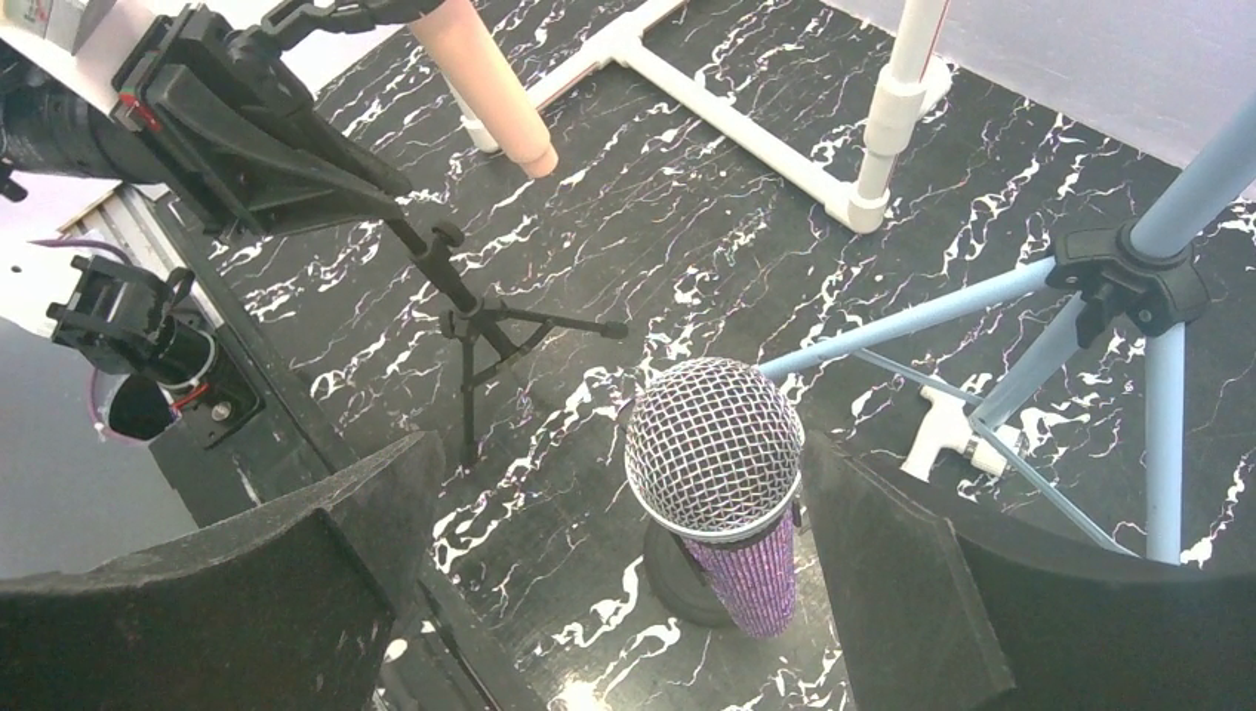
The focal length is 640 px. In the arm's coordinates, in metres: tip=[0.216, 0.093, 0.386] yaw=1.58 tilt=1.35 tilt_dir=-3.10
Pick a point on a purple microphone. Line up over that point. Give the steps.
Purple microphone: at (713, 455)
Spot straight below the gripper: (635, 474)
Error right in the image ~ 0.020 m
Error up in the image ~ 0.001 m
Image right, in the arm's axes = (cos(yaw), sin(yaw)) = (cos(1.58), sin(1.58)) = (-0.009, 1.000)
Image up, in the arm's axes = (-sin(yaw), cos(yaw)) = (-1.000, -0.009)
Move = error right * image right + error up * image up = 0.020 * (-0.009, 1.000) + 0.001 * (-1.000, -0.009) = (-0.001, 0.020) m
New position = tip + move = (0.216, 0.093) + (-0.001, 0.020) = (0.215, 0.113) m
Distance to move = sqrt((-0.001)**2 + 0.020**2) = 0.02002 m
Lined up before moving (within 0.02 m)? 0.02002 >= 0.02, so no
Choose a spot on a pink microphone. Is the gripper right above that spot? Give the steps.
Pink microphone: at (451, 30)
Spot straight below the gripper: (635, 474)
Error right in the image ~ -0.090 m
Error up in the image ~ 0.235 m
Image right, in the arm's axes = (cos(yaw), sin(yaw)) = (cos(1.58), sin(1.58)) = (-0.009, 1.000)
Image up, in the arm's axes = (-sin(yaw), cos(yaw)) = (-1.000, -0.009)
Move = error right * image right + error up * image up = -0.090 * (-0.009, 1.000) + 0.235 * (-1.000, -0.009) = (-0.234, -0.092) m
New position = tip + move = (0.216, 0.093) + (-0.234, -0.092) = (-0.018, 0.001) m
Distance to move = sqrt((-0.234)**2 + (-0.092)**2) = 0.251 m
Lined up (within 0.02 m)? 0.251 >= 0.02, so no
